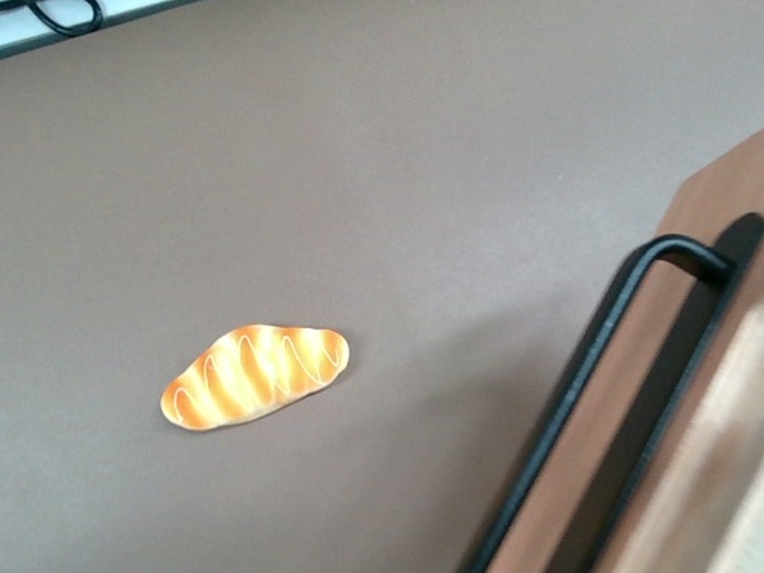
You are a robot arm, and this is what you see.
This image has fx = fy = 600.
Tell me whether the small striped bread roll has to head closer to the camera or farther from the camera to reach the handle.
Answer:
closer
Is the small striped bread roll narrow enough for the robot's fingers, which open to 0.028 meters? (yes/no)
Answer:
No.
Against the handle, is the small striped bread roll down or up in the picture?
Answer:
down
